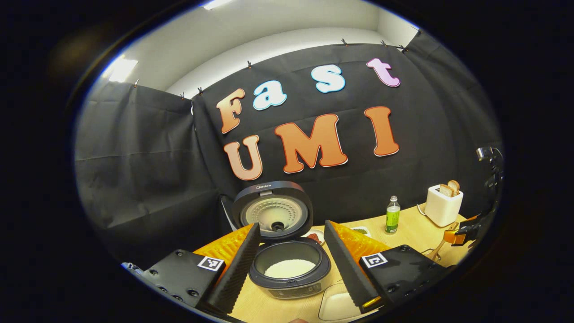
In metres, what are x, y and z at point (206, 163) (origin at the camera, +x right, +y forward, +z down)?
(-0.685, 1.081, 0.001)

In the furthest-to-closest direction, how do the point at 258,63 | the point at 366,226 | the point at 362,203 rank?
the point at 258,63 > the point at 362,203 > the point at 366,226

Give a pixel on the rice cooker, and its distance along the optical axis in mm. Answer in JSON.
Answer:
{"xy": [289, 269], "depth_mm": 347}

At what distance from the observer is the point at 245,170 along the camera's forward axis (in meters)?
0.967

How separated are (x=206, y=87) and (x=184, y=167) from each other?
0.917 m

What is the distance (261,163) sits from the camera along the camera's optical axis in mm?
897

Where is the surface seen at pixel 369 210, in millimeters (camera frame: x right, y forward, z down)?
(476, 688, 306)

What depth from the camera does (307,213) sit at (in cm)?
40.6

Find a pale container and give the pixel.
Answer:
(336, 305)

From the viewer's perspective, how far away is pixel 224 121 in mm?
980

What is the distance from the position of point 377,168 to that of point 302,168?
423 mm

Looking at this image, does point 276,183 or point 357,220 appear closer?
point 276,183

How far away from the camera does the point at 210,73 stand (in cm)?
105.9

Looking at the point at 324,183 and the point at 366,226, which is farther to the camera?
the point at 324,183

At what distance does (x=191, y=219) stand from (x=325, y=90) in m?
1.272

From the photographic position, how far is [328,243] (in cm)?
11.6

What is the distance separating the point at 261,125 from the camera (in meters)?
0.868

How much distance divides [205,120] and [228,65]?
0.679m

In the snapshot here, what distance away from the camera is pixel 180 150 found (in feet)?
2.873
